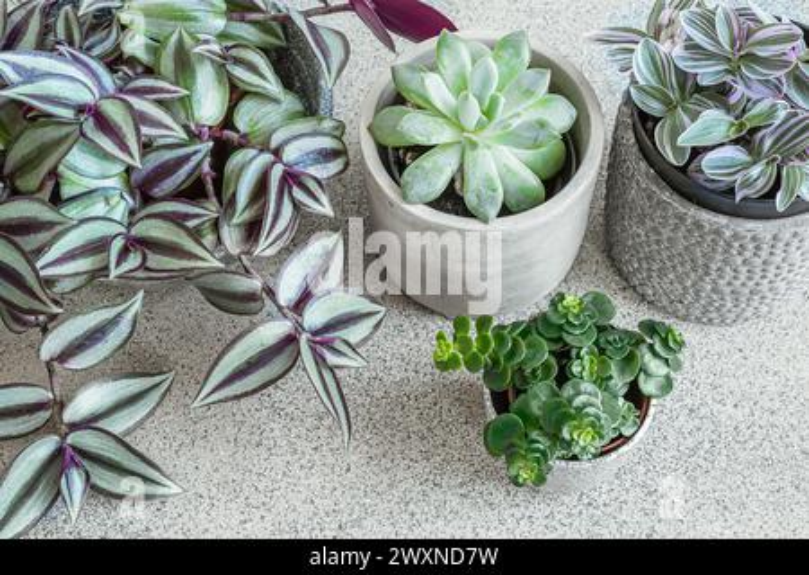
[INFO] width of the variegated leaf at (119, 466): 2.8 centimeters
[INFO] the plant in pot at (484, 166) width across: 12.8 centimeters
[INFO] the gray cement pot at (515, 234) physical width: 14.8 centimeters
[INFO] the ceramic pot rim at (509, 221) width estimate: 13.4 centimeters
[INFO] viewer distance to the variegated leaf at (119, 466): 96.6 centimeters
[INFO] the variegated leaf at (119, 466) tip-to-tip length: 6.4 centimeters
